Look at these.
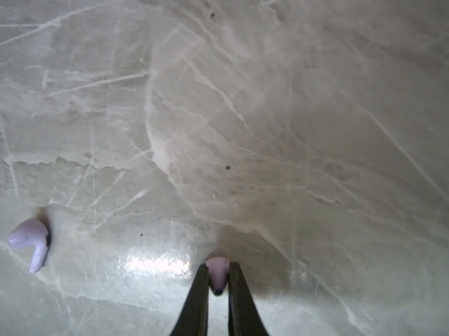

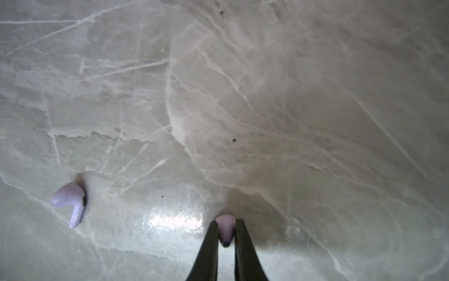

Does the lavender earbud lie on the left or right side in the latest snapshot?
Left
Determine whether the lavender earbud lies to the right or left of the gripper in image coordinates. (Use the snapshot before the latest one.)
Left
